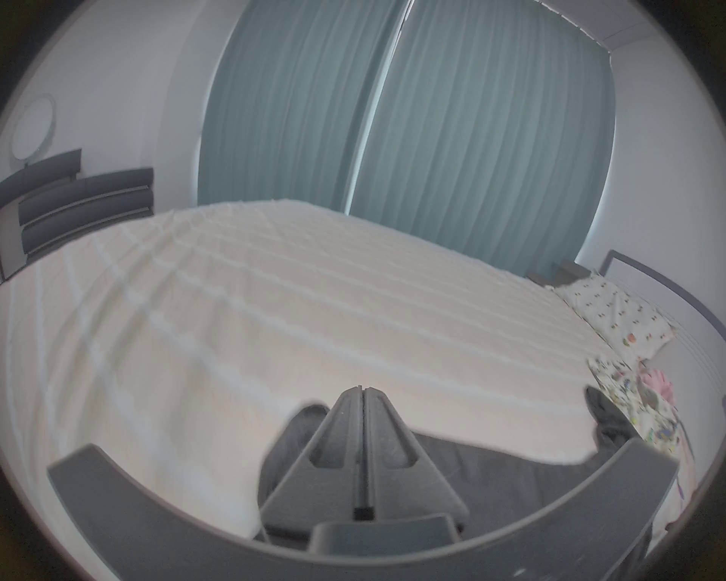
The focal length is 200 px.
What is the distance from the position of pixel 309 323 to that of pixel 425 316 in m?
0.17

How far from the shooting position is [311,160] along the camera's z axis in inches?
47.23

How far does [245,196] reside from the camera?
1431 millimetres

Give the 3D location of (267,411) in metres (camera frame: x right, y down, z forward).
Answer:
(-0.068, 0.086, 0.118)

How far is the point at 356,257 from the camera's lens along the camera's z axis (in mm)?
441

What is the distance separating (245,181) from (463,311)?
1.82 meters

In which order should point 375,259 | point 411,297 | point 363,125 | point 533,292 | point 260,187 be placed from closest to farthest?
point 411,297 < point 375,259 < point 533,292 < point 363,125 < point 260,187

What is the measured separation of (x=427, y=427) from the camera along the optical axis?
5.35 inches

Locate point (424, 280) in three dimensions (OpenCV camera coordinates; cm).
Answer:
(14.1, -2.2, 43.2)

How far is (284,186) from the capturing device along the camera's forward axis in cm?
133.0

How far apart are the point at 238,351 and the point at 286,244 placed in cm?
29.9

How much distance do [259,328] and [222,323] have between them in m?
0.04

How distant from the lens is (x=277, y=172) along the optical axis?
1.29 metres

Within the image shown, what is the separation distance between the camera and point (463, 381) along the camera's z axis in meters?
0.19

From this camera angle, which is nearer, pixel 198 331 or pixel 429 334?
pixel 198 331

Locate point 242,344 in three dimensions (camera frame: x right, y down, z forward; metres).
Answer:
(-0.111, 0.050, 0.161)

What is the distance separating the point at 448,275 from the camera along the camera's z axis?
0.53 metres

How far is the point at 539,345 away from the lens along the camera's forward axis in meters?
0.30

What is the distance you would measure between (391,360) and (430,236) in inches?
48.39

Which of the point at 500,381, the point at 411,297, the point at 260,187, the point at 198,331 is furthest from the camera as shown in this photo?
the point at 260,187

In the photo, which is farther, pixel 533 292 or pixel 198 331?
pixel 533 292

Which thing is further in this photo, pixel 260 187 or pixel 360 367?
pixel 260 187

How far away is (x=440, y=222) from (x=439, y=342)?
1173 mm
